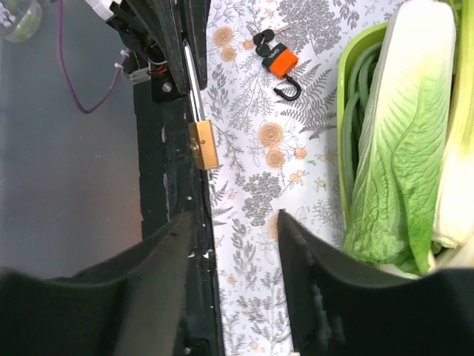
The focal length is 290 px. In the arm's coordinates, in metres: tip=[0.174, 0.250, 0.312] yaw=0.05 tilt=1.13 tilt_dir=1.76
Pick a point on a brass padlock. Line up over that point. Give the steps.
Brass padlock: at (203, 144)
Where the gripper would land: (294, 239)
Gap right in the image ≈ -0.015 m
Gap up in the image ≈ 0.038 m
Image right, in the arm's axes = (cos(yaw), sin(yaw)) = (cos(0.05), sin(0.05)) = (0.999, 0.050)
Image up, in the arm's axes = (-sin(yaw), cos(yaw)) = (-0.050, 0.999)
Move = gap right · image right + gap up · image up = -0.015 · (0.999, 0.050) + 0.038 · (-0.050, 0.999) = (-0.017, 0.037) m
Target = tip + move = (0.174, 0.250) + (-0.017, 0.037) = (0.157, 0.287) m
Length of the move = √((-0.017)² + 0.037²) = 0.041 m
Lined up already (within 0.02 m)? 0.041 ≥ 0.02, so no
